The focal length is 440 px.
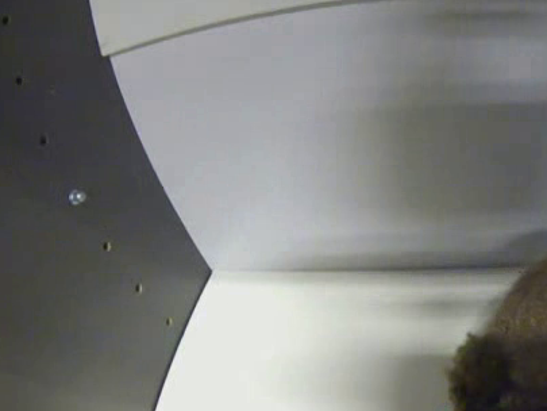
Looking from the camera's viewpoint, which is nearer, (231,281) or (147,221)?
(147,221)

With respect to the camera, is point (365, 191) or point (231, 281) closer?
point (365, 191)

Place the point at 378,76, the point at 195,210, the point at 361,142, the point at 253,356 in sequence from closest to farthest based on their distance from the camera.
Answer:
1. the point at 378,76
2. the point at 361,142
3. the point at 253,356
4. the point at 195,210

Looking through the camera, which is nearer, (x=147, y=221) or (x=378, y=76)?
(x=378, y=76)

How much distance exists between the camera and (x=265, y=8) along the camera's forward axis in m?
0.161

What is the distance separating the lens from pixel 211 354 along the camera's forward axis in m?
0.232

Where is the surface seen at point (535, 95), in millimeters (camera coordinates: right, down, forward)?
(95, -51, 143)

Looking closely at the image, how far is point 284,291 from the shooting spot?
254mm

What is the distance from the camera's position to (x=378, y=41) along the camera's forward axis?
0.154 m

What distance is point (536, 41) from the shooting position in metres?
0.129

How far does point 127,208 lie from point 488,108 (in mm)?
181

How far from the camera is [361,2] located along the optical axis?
14.6 centimetres

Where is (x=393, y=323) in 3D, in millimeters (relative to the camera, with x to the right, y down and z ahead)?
(57, 67, 206)

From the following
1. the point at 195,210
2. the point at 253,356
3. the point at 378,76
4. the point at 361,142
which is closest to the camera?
the point at 378,76

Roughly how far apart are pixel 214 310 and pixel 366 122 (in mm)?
155

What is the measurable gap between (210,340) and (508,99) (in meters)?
0.205

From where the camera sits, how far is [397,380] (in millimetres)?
179

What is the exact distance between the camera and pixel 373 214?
21.4 cm

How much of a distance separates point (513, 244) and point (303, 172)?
0.113 meters

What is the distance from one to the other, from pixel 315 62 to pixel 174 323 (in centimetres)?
17.7

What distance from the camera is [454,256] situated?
215 mm

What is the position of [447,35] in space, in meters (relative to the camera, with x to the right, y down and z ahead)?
(0.056, -0.072, 0.142)

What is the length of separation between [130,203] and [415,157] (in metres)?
0.148
